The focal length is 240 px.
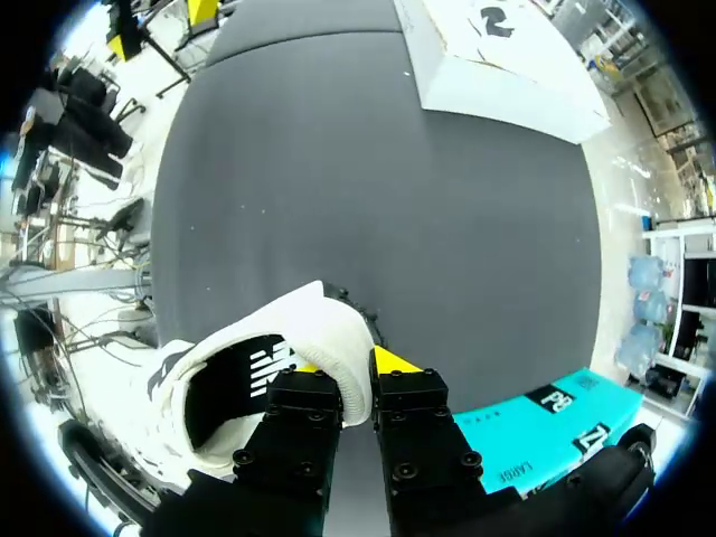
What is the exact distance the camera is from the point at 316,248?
24.4cm

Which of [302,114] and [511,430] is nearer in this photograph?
[511,430]

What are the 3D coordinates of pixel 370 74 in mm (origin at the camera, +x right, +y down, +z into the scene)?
(14, -252, 242)

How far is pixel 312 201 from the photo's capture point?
0.801 feet

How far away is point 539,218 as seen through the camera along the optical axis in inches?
9.37

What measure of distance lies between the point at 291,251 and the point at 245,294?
0.248ft

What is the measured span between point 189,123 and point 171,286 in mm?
251

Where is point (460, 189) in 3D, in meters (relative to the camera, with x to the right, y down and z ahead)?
(0.112, -0.083, 0.240)

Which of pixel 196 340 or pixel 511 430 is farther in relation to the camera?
pixel 196 340

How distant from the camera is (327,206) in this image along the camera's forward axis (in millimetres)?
244

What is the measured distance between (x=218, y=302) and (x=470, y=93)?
41.8 centimetres

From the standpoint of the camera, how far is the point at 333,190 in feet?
0.798

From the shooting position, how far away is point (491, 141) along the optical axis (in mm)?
238

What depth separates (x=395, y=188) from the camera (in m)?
0.242

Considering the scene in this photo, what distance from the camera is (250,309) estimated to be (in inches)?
9.73

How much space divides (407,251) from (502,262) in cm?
11.7

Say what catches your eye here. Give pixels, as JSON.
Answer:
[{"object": "shoe", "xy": [241, 375]}]
